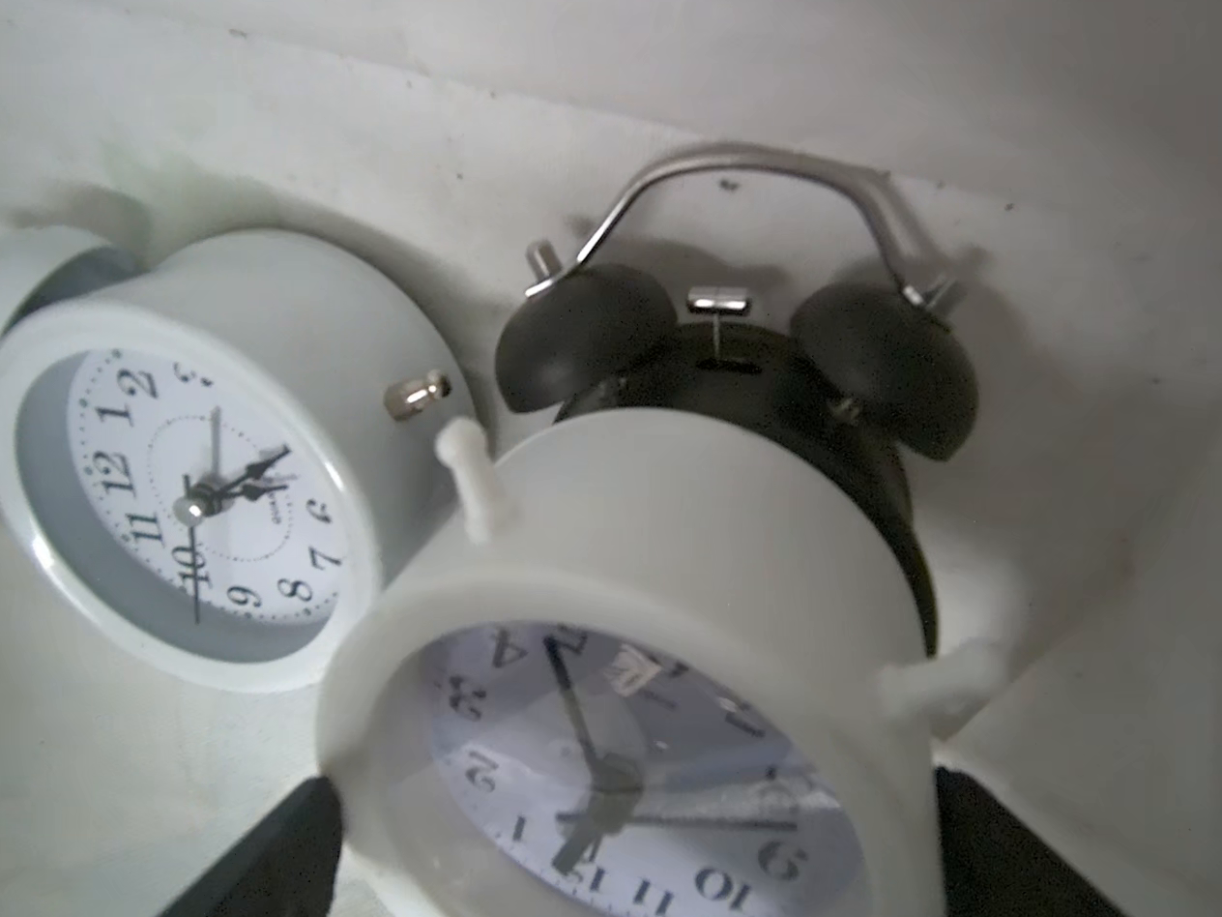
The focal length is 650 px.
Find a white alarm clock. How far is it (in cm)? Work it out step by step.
Pixel: (219, 400)
Endpoints: (205, 683), (212, 238)
Span in pixels = √((212 − 205)² + (683 − 238)²) = 445 px
True span ≈ 8.9 cm
Depth = focal length × true span ÷ span in pixels = 650 × 8.9 ÷ 445 = 13.0 cm
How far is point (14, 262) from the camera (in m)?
0.13
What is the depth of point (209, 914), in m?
0.07
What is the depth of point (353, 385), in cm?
12.8
